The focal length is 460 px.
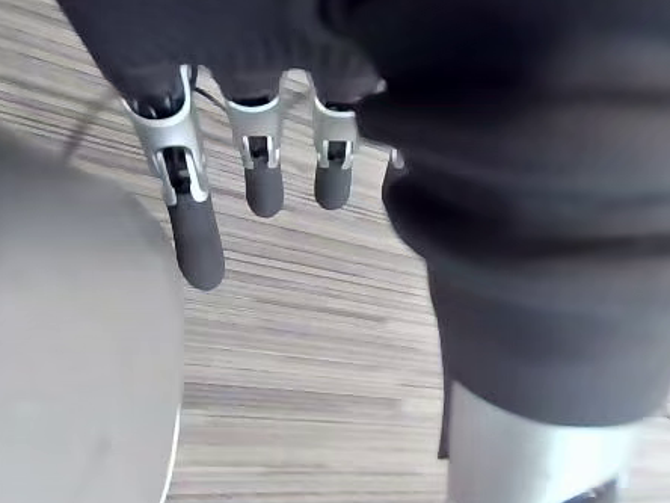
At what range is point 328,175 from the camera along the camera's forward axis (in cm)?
18.1

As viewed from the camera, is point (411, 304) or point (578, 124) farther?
point (411, 304)

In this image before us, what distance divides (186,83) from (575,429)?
0.114 m

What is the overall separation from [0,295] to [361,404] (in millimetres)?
633

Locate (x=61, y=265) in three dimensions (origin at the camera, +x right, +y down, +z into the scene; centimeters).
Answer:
(-6.6, 0.3, 10.7)

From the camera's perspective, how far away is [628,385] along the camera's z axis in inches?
2.53

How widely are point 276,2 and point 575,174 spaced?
52 mm

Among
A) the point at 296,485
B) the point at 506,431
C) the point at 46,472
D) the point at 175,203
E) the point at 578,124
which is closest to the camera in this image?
the point at 578,124

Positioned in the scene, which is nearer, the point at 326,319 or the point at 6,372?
the point at 6,372

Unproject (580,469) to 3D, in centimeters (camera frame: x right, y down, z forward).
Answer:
(3.7, 3.3, 7.0)

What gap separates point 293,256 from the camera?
0.642 m

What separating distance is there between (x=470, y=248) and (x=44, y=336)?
0.091m

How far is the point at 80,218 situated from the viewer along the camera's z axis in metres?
0.117

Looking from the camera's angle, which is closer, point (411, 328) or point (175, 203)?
point (175, 203)

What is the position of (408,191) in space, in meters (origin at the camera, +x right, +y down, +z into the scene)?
(0.012, -0.010, 0.077)

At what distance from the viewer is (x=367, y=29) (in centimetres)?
6.7

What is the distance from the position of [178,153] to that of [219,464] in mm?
569

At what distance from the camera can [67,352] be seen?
10.2 centimetres

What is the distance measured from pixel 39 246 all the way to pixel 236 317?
1.706 ft

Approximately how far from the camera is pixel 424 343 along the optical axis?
2.352ft

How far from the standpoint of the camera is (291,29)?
0.261 ft

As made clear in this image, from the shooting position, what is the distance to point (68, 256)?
109mm

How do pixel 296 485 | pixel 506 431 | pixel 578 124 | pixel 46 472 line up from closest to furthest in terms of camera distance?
pixel 578 124 → pixel 506 431 → pixel 46 472 → pixel 296 485
